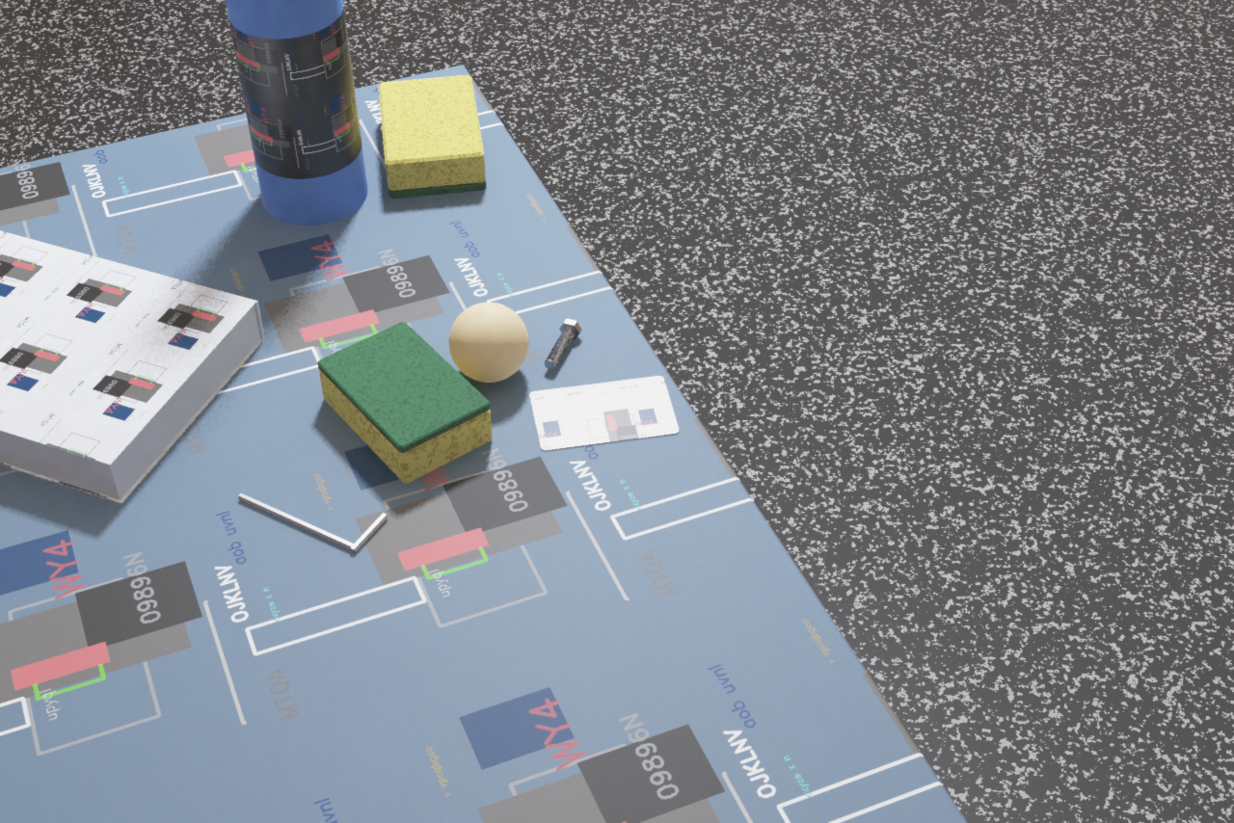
(1) Is the point at (x=1046, y=544) farther from the camera than the bolt at (x=562, y=342), or is it the other way around? Format: JSON
Solution: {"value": "point at (x=1046, y=544)"}
(2) Need depth of the hex key at (x=313, y=528) from the camera. Use centimeters. Format: JSON
Solution: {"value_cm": 99.6}
(3) distance from the hex key at (x=313, y=528) to the card at (x=603, y=412) in centimeters? Format: JSON
Solution: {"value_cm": 19.4}
(4) Given 200 cm, is the card at (x=603, y=412) nearer the camera than that? Format: JSON
Solution: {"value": true}
